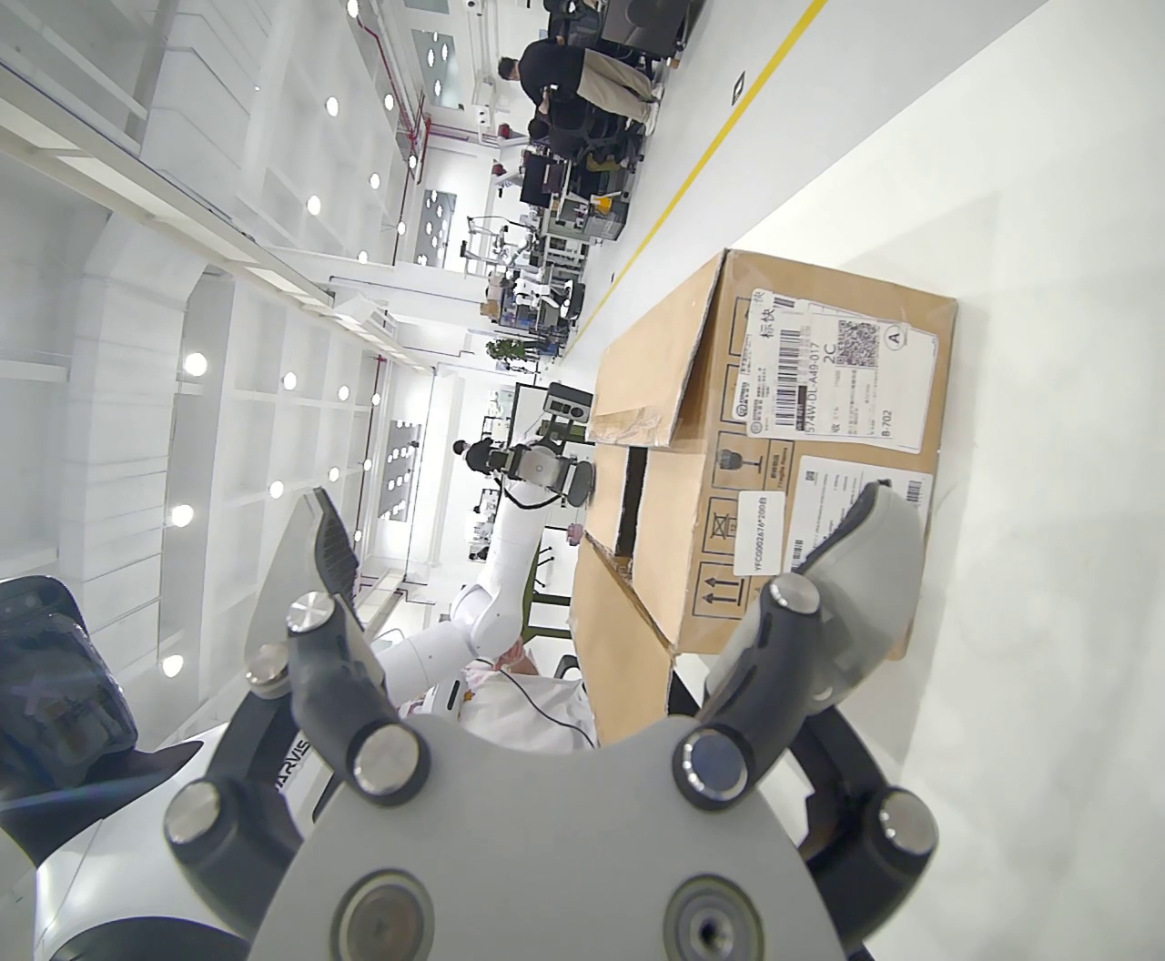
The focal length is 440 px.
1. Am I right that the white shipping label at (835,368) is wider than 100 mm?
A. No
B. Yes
A
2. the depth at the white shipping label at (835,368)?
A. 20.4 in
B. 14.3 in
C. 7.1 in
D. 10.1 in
D
